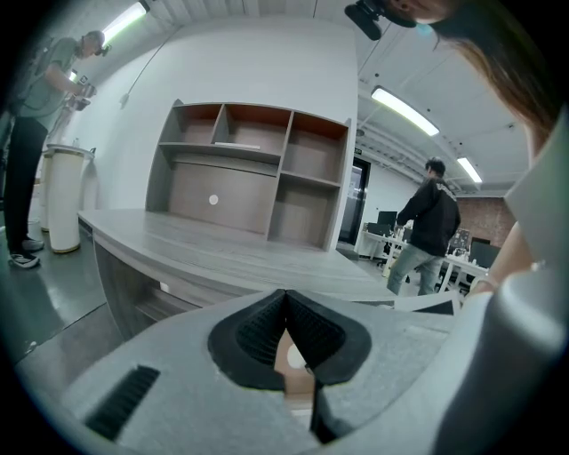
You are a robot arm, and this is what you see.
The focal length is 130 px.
> Would you say the spot at (303, 150) sits under 30in away from the camera?
yes
> Need to know if the spot at (399, 236) is further from the camera than the spot at (239, 128).
yes
> Compare the spot at (364, 123) with the spot at (322, 162): which one is closer to the camera? Use a full sentence.
Comparing the spot at (364, 123) with the spot at (322, 162), the nearer to the camera is the spot at (322, 162).
